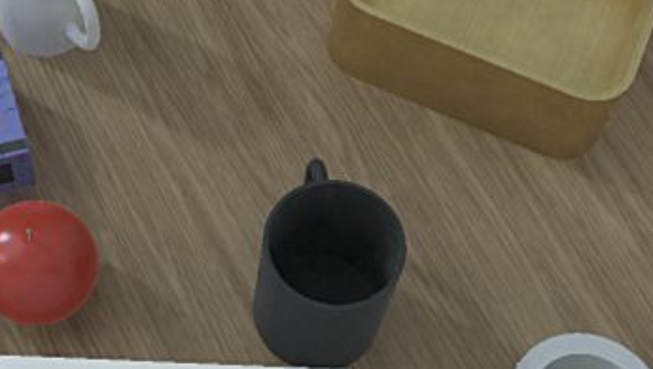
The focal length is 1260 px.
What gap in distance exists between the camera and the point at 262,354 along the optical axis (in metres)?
0.857

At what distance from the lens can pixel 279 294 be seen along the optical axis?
777 millimetres

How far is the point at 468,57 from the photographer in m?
0.897

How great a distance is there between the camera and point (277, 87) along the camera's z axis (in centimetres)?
96.1

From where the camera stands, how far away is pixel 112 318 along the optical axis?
2.814 feet
